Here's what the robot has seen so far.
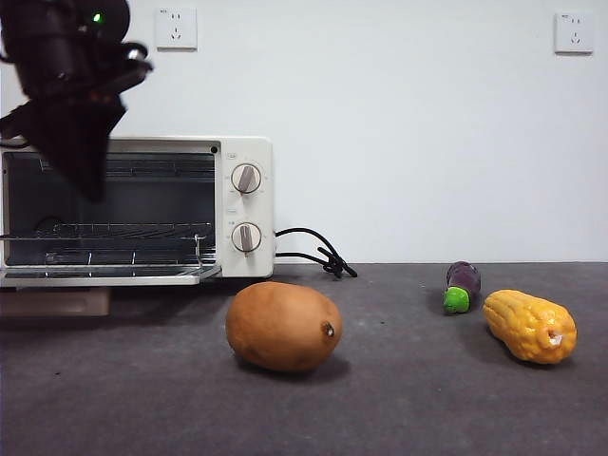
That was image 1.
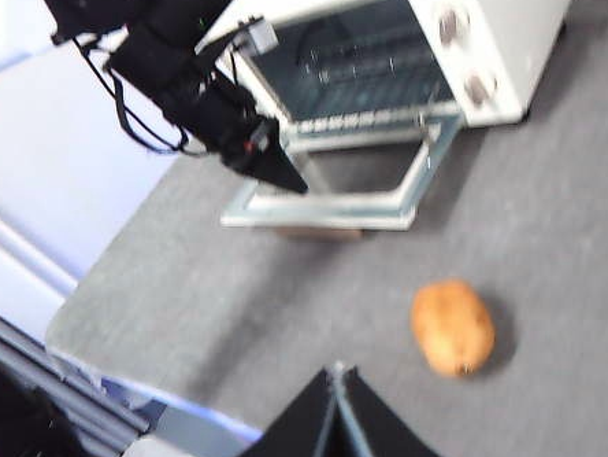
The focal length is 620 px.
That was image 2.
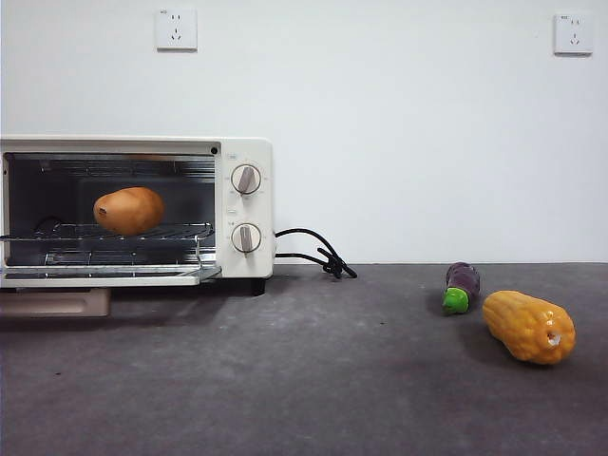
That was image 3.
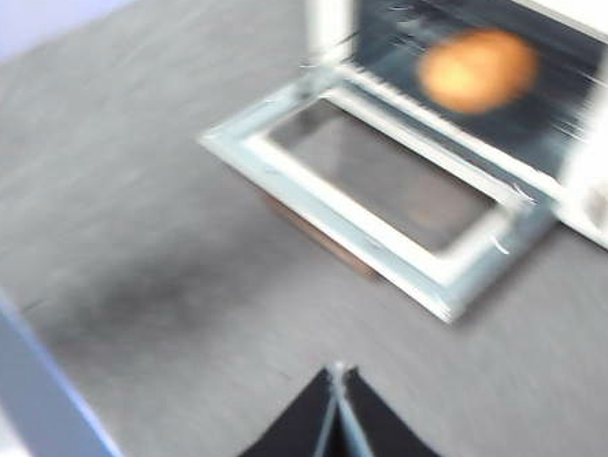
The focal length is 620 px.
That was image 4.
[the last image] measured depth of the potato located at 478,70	501 millimetres
